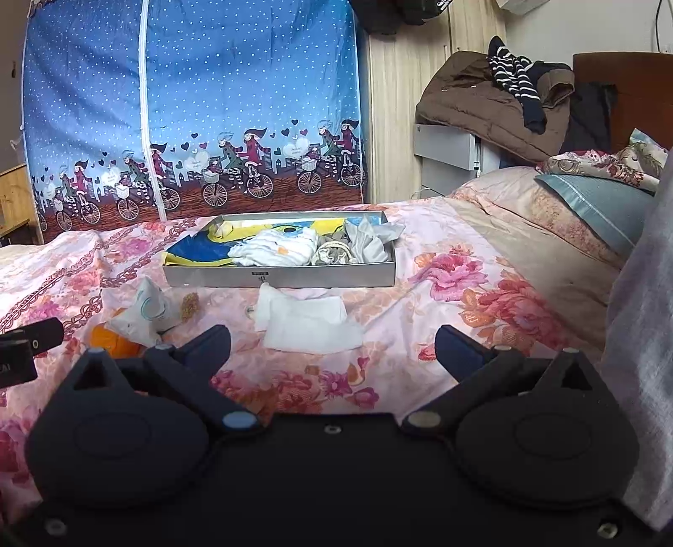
Estimate the distance from the camera to the folded white cloth at (307, 322). A rough figure will do. Say it as you would aloud. Twelve inches.
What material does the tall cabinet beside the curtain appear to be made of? Light-coloured wood
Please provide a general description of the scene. The photo shows a bedroom viewed from just behind a dark robotic device, with a bed covered by a pink patterned sheet in front of it. A shallow grey box of assorted fabric items rests on the bed, with a white cloth and a few other small items nearby. A decorated blue curtain hangs in the background, while pillows and a pile of clothing are visible on the right.
So how far away from us is the spot at (334, 200) in this picture? A rough figure will do. Say it as you would aloud. Forty-eight inches.
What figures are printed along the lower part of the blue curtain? The lower part of the curtain is printed with cartoon people riding bicycles, accompanied by hearts.
